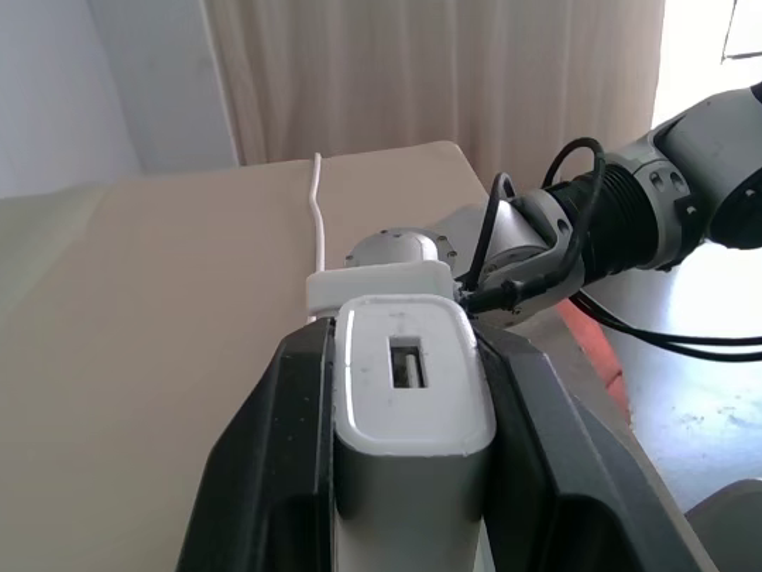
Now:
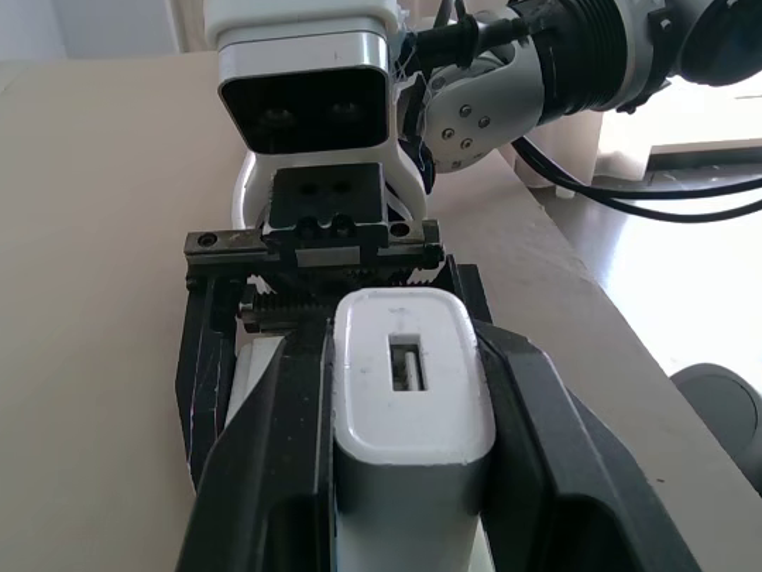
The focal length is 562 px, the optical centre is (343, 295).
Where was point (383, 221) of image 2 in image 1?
hidden
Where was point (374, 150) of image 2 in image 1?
hidden
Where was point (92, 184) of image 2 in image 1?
[181, 322]
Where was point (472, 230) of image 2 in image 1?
hidden
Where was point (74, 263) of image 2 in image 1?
[174, 411]
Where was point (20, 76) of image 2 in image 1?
[106, 198]
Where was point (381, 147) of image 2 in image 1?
hidden
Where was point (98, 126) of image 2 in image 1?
[179, 255]
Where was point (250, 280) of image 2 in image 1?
hidden
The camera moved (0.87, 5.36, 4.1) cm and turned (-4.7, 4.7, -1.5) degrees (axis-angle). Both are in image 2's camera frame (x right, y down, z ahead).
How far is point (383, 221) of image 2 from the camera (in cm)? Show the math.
Match in image 1: hidden, so can't triangulate
Depth ≈ 15.9 cm
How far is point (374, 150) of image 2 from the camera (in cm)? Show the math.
Match in image 1: hidden, so can't triangulate
Depth ≈ 16.5 cm
